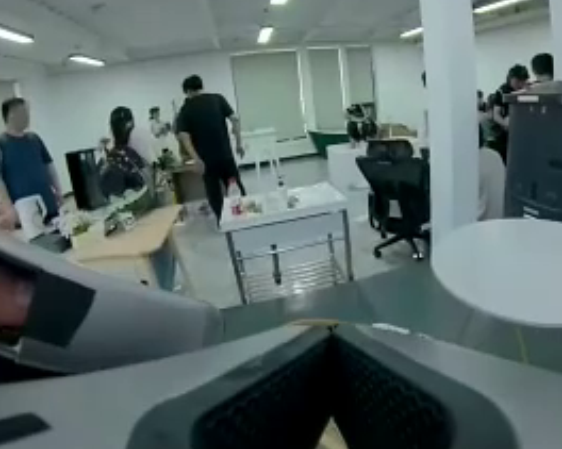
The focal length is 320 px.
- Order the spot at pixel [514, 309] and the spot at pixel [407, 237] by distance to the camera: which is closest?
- the spot at pixel [514, 309]
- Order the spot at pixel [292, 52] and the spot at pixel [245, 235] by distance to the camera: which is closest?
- the spot at pixel [245, 235]
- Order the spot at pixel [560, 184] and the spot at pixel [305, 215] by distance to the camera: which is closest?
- the spot at pixel [560, 184]
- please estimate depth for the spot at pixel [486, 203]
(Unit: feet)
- 6.2 feet
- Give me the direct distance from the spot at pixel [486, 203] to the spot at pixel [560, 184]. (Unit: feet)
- 2.6 feet
